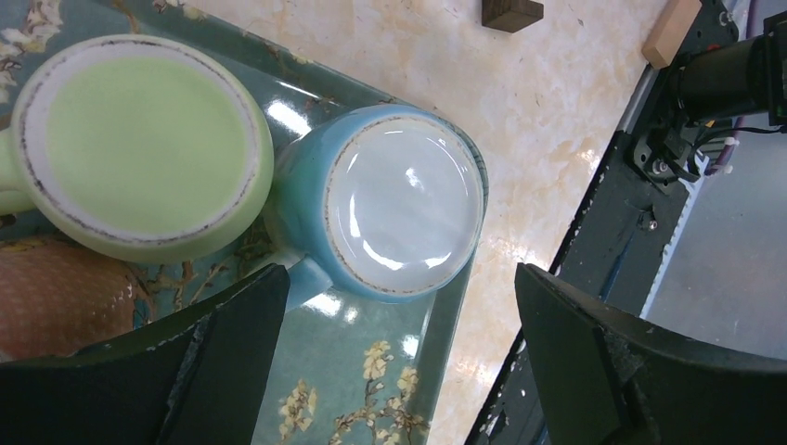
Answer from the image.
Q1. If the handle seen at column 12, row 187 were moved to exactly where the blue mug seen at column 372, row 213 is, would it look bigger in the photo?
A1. No

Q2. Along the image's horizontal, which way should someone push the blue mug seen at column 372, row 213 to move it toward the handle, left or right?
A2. Left

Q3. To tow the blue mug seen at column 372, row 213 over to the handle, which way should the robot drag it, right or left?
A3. Left

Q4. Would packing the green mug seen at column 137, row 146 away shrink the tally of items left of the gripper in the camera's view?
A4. Yes

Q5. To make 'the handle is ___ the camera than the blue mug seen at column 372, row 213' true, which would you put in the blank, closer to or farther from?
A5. Closer to

